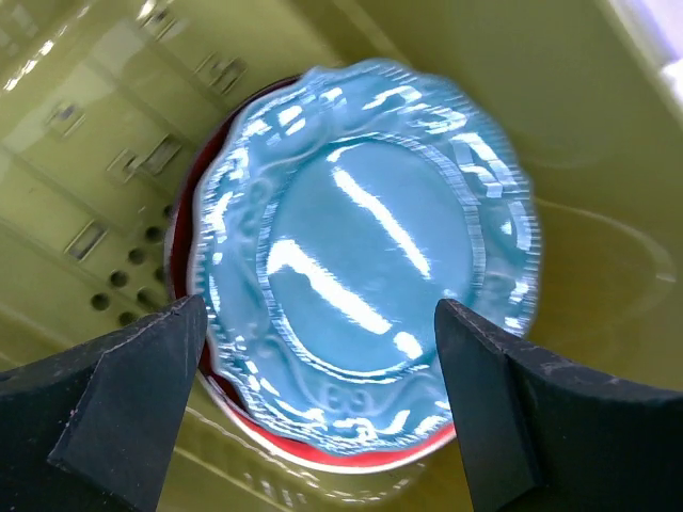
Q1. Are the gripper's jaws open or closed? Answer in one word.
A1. Open

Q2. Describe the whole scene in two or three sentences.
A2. A glossy teal-blue plate with a scalloped, patterned edge lies on top of a red dish with a pale outer edge. Both are inside an olive-green plastic container with slots and small round holes. Two dark gripper jaws reach in from the lower left and lower right.

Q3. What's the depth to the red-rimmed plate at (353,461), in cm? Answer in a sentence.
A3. From the lens, the red-rimmed plate at (353,461) is about 22.9 cm away.

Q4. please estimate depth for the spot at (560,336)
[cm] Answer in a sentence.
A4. As far as I can tell, the spot at (560,336) is 28.8 cm from the camera.

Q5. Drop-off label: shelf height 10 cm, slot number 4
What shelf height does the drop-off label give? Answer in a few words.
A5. 10 cm

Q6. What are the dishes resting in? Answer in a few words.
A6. An olive-green plastic container

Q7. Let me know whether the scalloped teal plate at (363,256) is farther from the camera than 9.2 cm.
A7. yes

